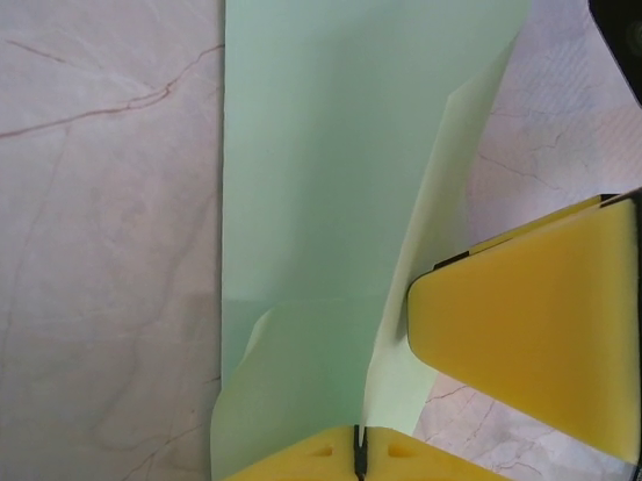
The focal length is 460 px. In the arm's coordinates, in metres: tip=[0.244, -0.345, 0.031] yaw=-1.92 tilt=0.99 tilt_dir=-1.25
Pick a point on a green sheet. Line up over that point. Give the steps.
Green sheet: pixel (319, 174)
Spot straight below the gripper: (315, 442)
Error right in the picture ≈ 0.000 m
Error up in the picture ≈ 0.061 m
Picture right, in the arm's axes = (cos(yaw), sin(yaw)) = (cos(-1.92), sin(-1.92)) = (-0.342, -0.940)
Picture up, in the arm's axes = (-sin(yaw), cos(yaw)) = (0.940, -0.342)
Move = error right × picture right + error up × picture up = 0.000 × (-0.342, -0.940) + 0.061 × (0.940, -0.342) = (0.057, -0.021) m
Goal = tip + move = (0.244, -0.345) + (0.057, -0.021) = (0.301, -0.366) m
Length of the move = √(0.057² + (-0.021)²) = 0.061 m
Lined up before the move (within 0.02 m)? 0.061 ≥ 0.02, so no
